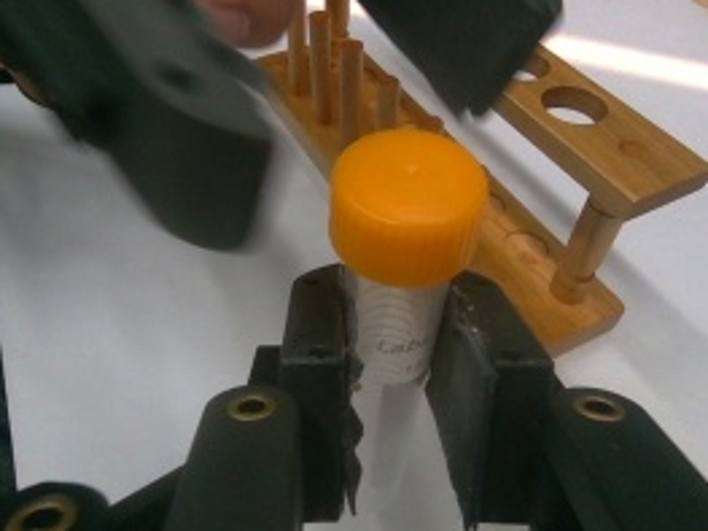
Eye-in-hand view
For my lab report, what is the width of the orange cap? About 1.6 cm.
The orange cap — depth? About 6.3 cm.
